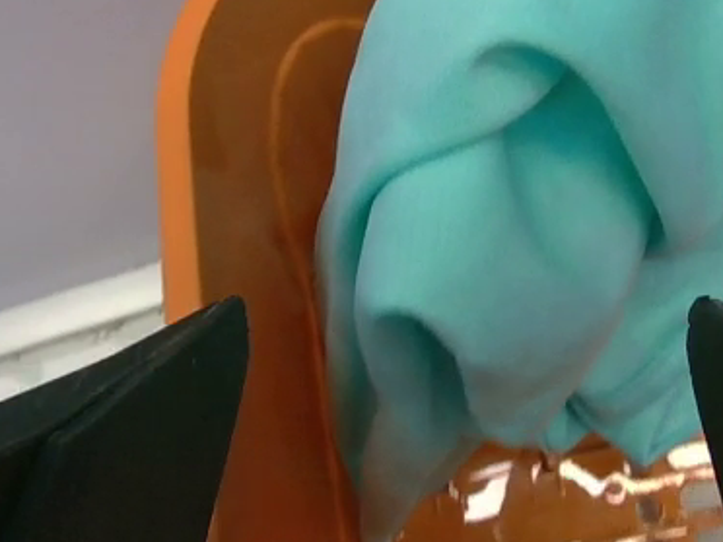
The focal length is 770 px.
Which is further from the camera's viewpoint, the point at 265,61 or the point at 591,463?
the point at 591,463

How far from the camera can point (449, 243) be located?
0.526 feet

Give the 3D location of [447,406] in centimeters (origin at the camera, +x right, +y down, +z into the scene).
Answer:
(2.2, 3.4, 19.3)

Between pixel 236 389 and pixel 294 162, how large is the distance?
0.342 feet

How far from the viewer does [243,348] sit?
0.15m

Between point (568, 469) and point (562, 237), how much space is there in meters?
0.15

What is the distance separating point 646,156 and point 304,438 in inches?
4.61

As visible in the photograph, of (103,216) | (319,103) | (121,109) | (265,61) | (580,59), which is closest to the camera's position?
(580,59)

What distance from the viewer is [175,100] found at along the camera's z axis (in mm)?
179

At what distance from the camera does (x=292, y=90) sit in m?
0.23

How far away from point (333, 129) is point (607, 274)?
0.11 metres

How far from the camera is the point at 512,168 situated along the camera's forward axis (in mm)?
164

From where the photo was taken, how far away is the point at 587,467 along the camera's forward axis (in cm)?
28.7

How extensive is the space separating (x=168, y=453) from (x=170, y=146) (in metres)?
0.08

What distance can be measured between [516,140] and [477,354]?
48mm

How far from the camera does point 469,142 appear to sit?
0.16 m

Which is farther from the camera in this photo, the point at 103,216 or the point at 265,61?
the point at 103,216

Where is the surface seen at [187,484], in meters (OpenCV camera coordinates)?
(-0.026, 0.033, 0.124)

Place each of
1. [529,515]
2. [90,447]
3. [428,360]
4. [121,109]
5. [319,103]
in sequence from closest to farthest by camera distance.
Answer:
1. [90,447]
2. [428,360]
3. [319,103]
4. [121,109]
5. [529,515]

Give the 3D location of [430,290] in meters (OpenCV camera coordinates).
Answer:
(0.015, 0.004, 0.161)

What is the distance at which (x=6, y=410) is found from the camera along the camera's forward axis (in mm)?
98

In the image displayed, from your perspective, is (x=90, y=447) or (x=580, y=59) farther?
(x=580, y=59)

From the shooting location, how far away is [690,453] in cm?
28.2
